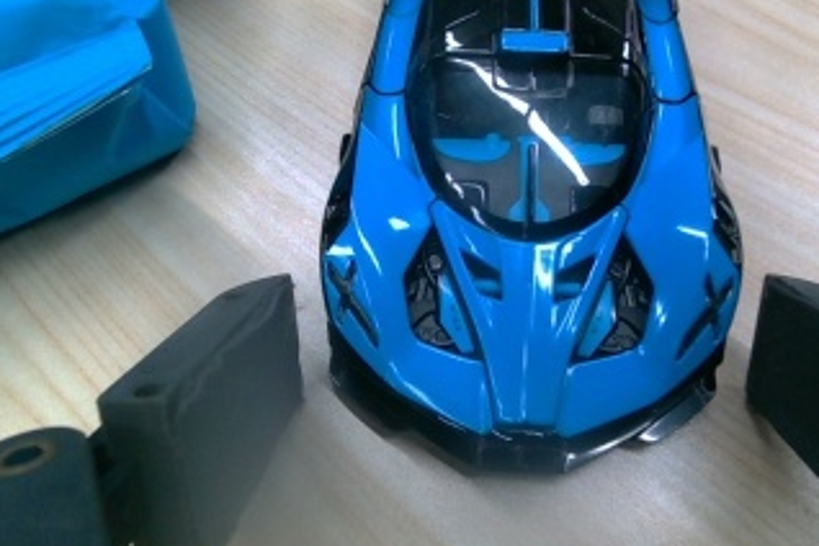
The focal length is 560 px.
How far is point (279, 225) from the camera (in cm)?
11.9
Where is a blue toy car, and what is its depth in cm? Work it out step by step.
Position in the image: (531, 243)
Opposite edges: (325, 217), (735, 217)
Apparent size = 735 − 325 = 410 px
Actual size ≈ 6.2 cm
Depth = focal length × actual size ÷ apparent size = 560 × 6.2 ÷ 410 = 8.5 cm
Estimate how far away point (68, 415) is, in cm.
10.0
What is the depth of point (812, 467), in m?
0.076
